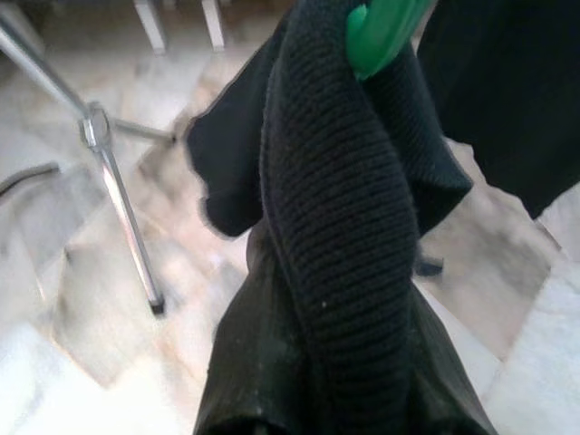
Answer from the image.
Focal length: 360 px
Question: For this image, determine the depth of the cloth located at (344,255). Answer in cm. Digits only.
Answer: 5.5

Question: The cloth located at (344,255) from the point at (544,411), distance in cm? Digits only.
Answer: 76.4

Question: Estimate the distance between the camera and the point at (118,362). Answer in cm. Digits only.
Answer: 68.0

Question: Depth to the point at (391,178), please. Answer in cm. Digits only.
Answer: 5.7

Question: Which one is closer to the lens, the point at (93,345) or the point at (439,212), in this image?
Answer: point at (439,212)

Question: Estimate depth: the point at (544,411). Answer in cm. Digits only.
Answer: 60.9

